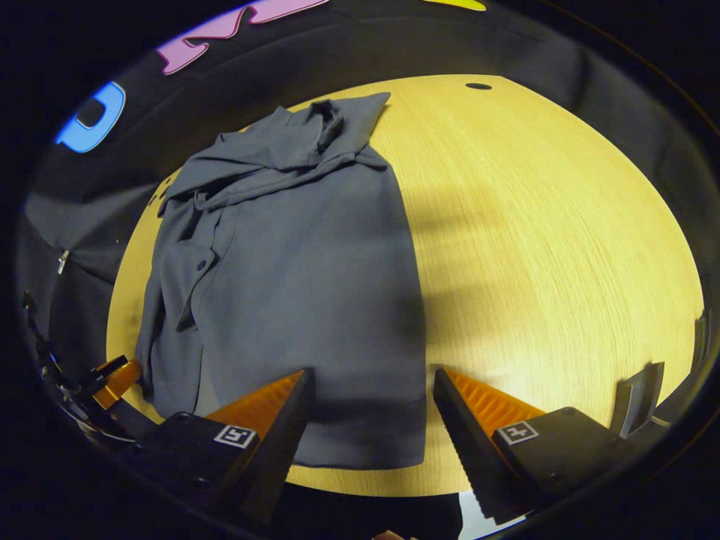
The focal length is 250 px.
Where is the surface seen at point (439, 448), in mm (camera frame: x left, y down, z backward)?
(-51, 134, -110)

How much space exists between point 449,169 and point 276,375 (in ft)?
0.861

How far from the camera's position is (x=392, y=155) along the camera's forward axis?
245mm

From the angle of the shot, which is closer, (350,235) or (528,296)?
(528,296)

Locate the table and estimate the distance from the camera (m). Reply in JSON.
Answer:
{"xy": [549, 248], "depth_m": 0.147}

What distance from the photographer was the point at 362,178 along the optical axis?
0.231 metres

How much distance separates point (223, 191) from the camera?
0.955 feet

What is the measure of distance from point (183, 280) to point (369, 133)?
0.300 meters

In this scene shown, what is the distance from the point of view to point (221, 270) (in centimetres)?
22.4

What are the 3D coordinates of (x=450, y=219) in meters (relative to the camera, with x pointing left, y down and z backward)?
(-0.075, -0.048, -0.187)

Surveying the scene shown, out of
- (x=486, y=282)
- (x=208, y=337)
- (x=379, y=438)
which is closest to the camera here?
(x=379, y=438)

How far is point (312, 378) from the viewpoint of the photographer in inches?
5.78

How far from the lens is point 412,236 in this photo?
190mm

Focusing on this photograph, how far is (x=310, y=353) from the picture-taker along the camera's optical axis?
16.2 cm

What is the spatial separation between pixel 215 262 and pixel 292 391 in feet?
0.619

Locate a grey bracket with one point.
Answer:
(635, 398)

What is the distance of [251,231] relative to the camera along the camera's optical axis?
0.817 feet

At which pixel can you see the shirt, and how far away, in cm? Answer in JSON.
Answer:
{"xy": [295, 262], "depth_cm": 20.6}

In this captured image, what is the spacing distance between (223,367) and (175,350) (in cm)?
8.2

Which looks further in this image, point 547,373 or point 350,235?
point 350,235
